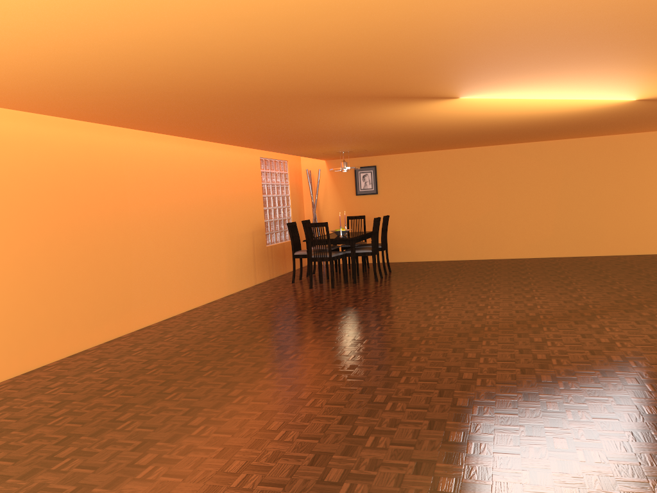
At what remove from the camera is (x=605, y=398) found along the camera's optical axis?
2.78 m

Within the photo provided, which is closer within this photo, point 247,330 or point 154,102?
point 154,102

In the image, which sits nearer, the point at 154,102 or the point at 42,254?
the point at 154,102

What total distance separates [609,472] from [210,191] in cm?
525

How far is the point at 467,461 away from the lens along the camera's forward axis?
222 centimetres

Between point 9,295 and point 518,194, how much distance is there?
6918 mm

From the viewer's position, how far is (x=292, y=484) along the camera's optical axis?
6.97 feet

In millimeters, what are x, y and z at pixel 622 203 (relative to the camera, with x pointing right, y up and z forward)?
(4178, 607, 8099)

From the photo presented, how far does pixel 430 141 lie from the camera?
23.6ft

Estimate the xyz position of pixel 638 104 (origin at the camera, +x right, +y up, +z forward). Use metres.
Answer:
(2.72, 1.25, 4.99)

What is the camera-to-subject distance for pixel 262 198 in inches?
311

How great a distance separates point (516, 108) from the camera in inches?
188

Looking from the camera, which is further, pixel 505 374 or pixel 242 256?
pixel 242 256

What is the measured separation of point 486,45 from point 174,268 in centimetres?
403

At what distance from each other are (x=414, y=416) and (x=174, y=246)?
3.74 metres

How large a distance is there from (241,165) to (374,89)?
404 centimetres

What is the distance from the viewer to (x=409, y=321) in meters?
4.77

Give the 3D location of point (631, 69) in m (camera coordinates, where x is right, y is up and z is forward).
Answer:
(1.81, 1.06, 3.41)

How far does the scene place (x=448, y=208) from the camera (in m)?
8.82

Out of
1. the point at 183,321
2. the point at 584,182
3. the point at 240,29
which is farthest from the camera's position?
the point at 584,182

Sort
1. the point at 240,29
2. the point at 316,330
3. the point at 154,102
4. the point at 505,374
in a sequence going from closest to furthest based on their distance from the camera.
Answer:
the point at 240,29 → the point at 505,374 → the point at 154,102 → the point at 316,330

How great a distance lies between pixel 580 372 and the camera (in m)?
3.18

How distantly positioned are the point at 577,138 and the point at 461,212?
1941 millimetres
